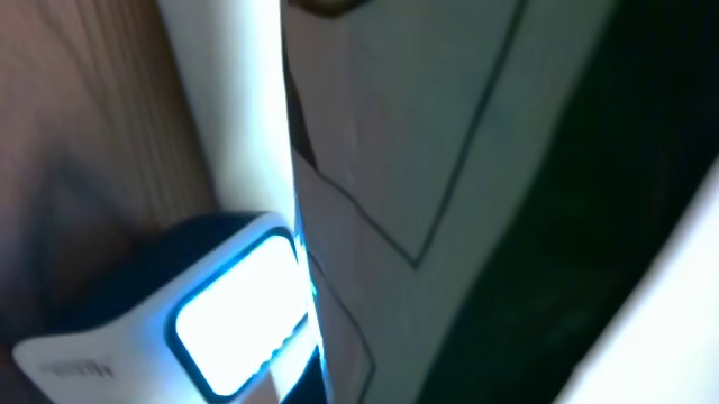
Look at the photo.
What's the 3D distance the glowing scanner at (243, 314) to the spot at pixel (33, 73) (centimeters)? ~15.5 centimeters
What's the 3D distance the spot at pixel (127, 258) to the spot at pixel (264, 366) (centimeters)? ~10.3 centimeters
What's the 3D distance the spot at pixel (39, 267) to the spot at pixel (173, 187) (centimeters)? ~9.1 centimeters
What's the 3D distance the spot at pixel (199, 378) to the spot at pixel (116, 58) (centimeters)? ~18.5 centimeters
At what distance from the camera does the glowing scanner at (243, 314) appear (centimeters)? Estimated at 19.3 centimeters.
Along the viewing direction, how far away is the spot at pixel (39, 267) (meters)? About 0.172 meters.
